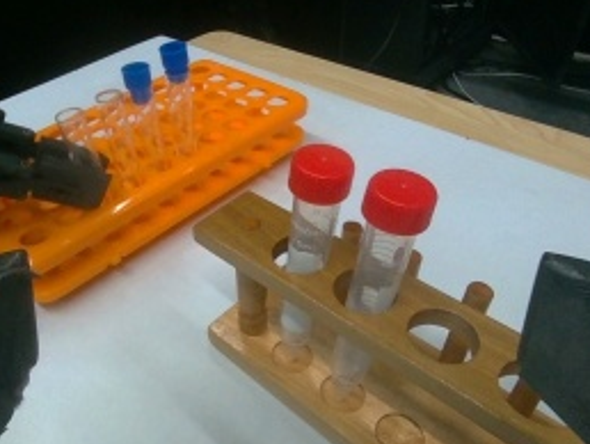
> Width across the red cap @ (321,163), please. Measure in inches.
0.8
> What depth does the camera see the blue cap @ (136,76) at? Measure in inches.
10.8
